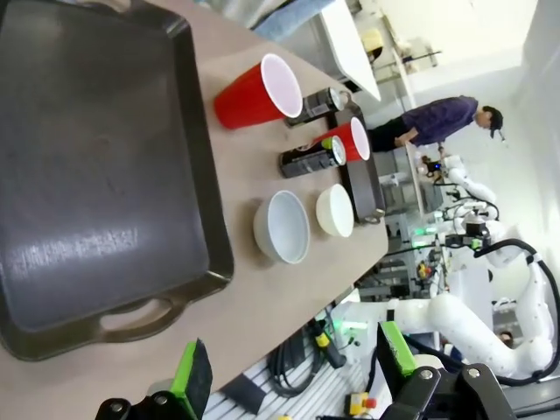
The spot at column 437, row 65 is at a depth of 340.6 cm.
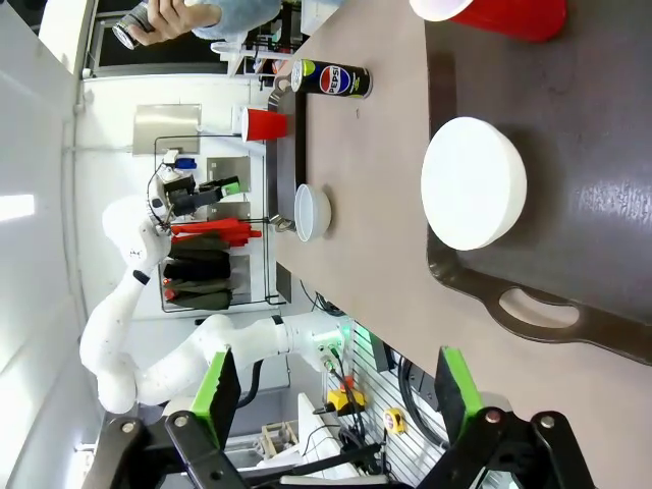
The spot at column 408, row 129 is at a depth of 45.1 cm.
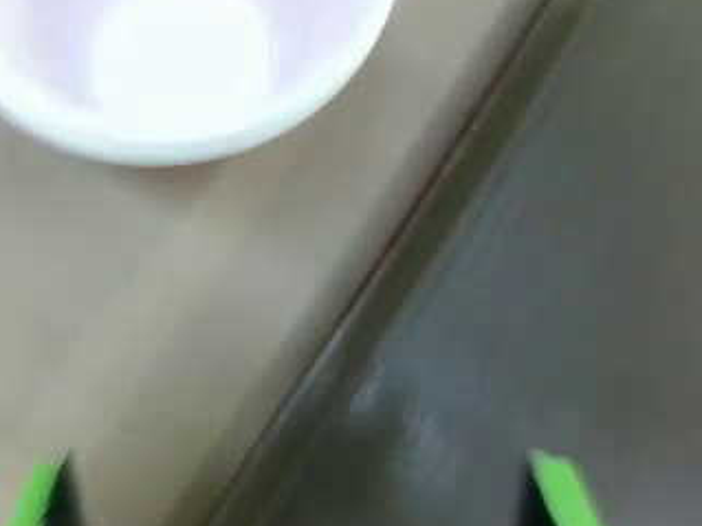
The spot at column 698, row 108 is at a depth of 27.7 cm.
